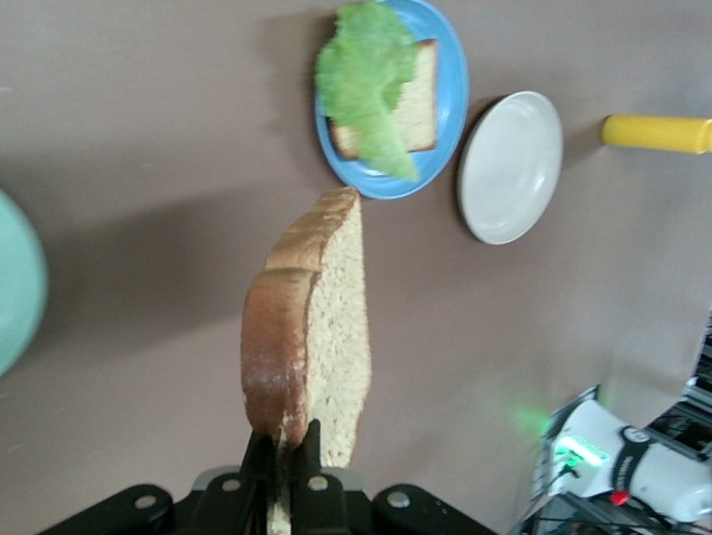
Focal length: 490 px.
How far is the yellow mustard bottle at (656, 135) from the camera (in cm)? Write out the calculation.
Physical size ~ 4.8 cm
Edge pixels: (656, 148), (658, 116)
Size in the image = sqrt((658 - 656)**2 + (148 - 116)**2) = 32 px
Depth = focal length * physical size / size in the image = 490 * 4.8 / 32 = 73.5 cm
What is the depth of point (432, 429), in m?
0.757
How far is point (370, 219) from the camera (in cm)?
55.9
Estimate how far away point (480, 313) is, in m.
0.735
